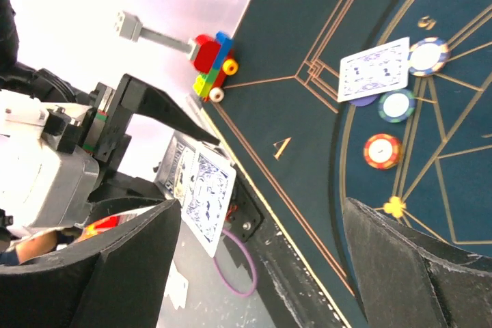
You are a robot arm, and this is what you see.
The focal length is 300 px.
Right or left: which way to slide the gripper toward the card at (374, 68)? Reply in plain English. To grasp the card at (374, 68), the jaws have to slide right.
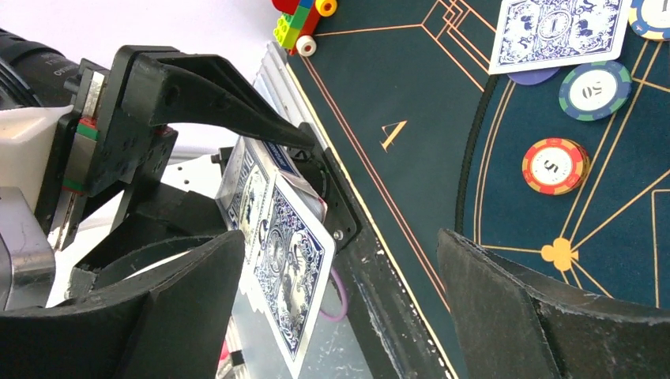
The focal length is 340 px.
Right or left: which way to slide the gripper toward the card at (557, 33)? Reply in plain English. To grasp the card at (557, 33), the jaws have to slide right.
